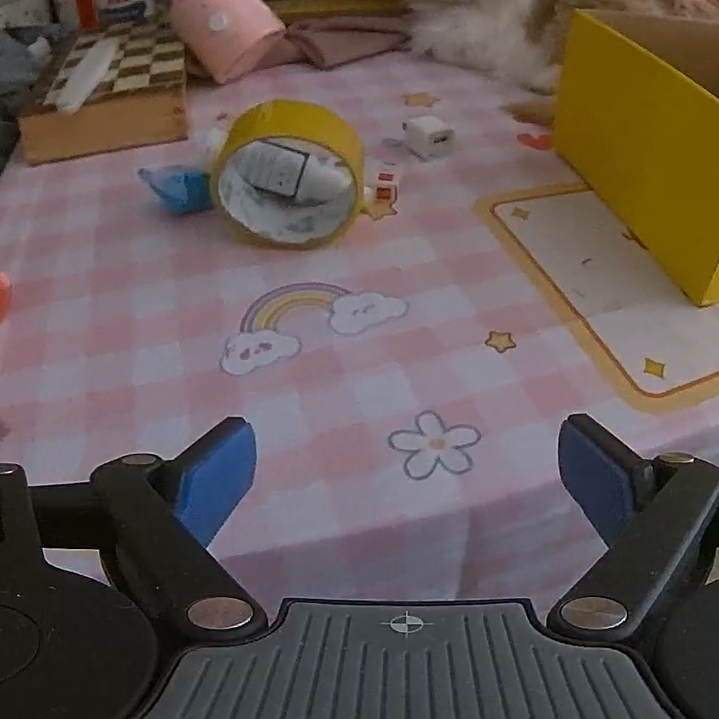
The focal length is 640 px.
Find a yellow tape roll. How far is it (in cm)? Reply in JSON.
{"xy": [276, 182], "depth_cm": 39.6}
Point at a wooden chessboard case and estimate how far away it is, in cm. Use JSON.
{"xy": [139, 101], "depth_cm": 46.4}
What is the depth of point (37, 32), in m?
0.672
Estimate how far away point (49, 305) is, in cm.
32.8
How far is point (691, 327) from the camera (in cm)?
33.9
